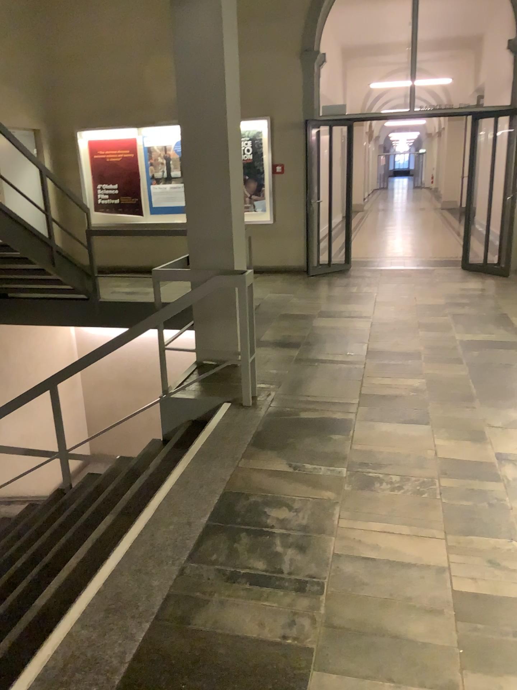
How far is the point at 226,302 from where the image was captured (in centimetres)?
450

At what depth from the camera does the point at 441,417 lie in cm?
356

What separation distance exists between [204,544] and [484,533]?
1190mm

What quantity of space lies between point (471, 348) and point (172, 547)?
3298mm

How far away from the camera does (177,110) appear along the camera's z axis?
426 centimetres

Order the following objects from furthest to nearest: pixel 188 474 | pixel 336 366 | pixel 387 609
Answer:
1. pixel 336 366
2. pixel 188 474
3. pixel 387 609

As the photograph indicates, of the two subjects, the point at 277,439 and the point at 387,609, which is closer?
the point at 387,609

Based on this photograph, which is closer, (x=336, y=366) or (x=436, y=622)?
(x=436, y=622)

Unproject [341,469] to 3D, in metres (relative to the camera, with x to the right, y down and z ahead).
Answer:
(0.45, 0.69, 3.01)

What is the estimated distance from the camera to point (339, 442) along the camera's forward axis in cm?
331

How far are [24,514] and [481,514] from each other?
3.19 m

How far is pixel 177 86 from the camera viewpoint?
4168 millimetres

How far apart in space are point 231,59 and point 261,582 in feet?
11.8

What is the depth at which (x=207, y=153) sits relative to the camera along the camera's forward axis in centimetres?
427

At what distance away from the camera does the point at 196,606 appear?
82.0 inches

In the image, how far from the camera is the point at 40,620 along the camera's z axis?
2271mm

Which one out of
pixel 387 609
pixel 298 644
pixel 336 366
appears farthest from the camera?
pixel 336 366

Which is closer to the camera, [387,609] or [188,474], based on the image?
[387,609]

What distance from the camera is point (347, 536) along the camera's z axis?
96.6 inches

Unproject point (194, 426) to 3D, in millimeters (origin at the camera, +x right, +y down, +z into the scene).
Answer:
(-441, 613, 3969)

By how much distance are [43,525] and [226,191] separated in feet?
8.68

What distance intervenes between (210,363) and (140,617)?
8.09ft

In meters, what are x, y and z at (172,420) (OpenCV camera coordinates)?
(-0.60, 0.58, 4.03)
